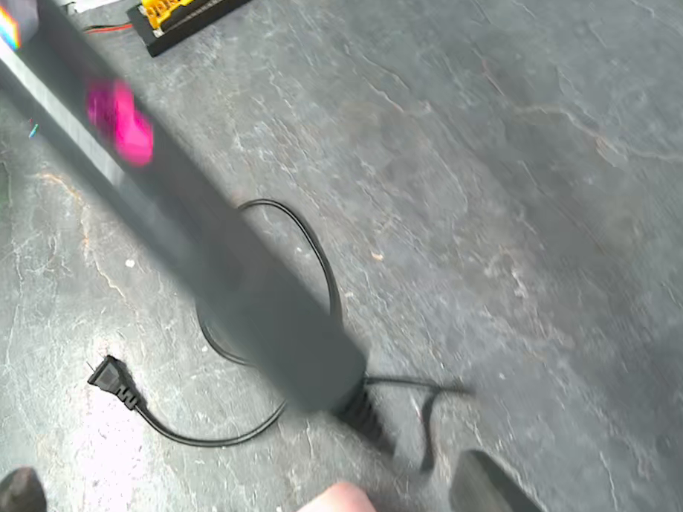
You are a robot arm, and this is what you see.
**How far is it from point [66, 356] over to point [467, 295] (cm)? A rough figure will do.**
~34 cm.

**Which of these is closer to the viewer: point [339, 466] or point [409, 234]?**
Point [339, 466].

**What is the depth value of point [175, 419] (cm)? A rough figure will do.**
~39 cm.

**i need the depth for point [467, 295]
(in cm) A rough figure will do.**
~42 cm.

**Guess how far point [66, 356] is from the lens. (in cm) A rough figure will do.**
~40 cm.

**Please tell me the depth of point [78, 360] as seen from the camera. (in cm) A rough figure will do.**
~40 cm.

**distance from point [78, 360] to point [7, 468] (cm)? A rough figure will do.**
~9 cm.

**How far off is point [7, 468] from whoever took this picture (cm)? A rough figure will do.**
~37 cm.

